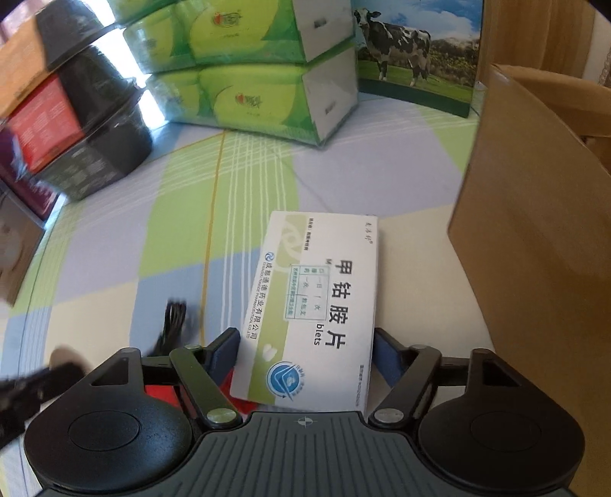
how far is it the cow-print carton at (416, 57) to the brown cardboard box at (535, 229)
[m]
approx. 0.234m
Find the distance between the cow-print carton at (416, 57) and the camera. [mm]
approx. 217mm
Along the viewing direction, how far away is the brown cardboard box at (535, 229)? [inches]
approx. 3.5in
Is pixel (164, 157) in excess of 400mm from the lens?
no
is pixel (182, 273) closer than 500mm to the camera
yes
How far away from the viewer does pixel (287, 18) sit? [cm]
approx. 14.3cm
